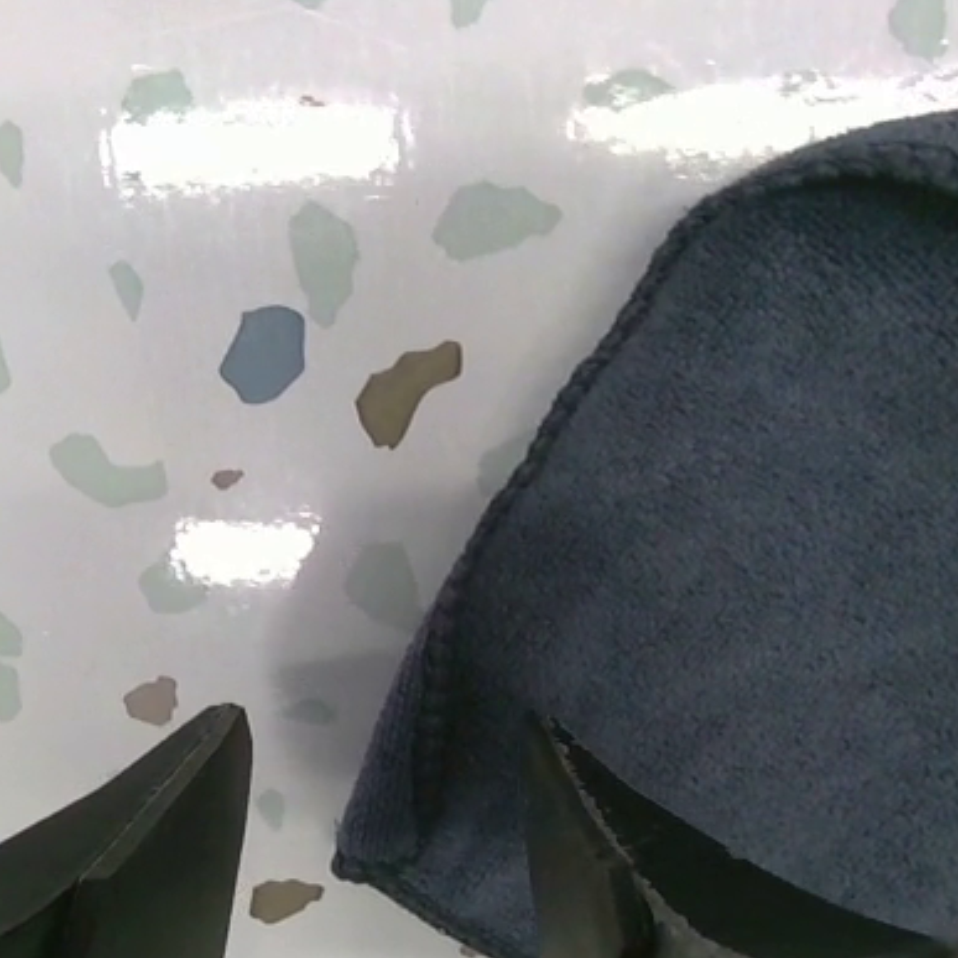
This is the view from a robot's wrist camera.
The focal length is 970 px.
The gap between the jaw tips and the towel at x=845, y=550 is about 7.5 centimetres.
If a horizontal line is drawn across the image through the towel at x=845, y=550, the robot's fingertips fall below it.
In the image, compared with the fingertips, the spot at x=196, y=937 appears lower.
